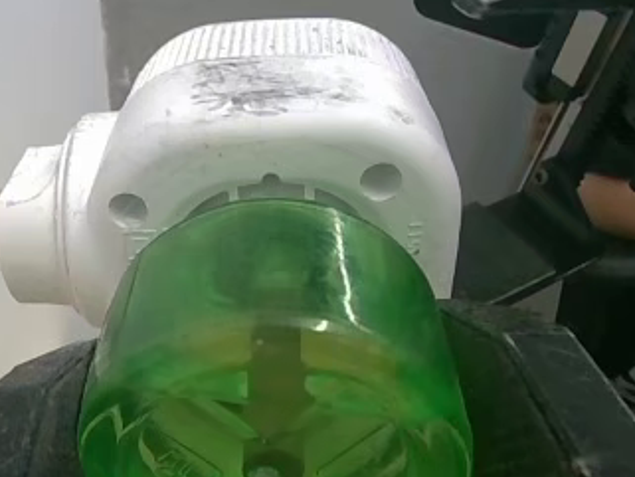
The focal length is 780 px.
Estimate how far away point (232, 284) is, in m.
0.080
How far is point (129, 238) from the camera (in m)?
0.104
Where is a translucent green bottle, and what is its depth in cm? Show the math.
Position in the image: (273, 430)
Edge pixels: (86, 393), (459, 393)
Span in the image = 459 - 86 = 373 px
Physical span ~ 3.8 cm
Depth = focal length * physical span / span in the image = 780 * 3.8 / 373 = 7.9 cm
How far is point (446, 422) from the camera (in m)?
0.077
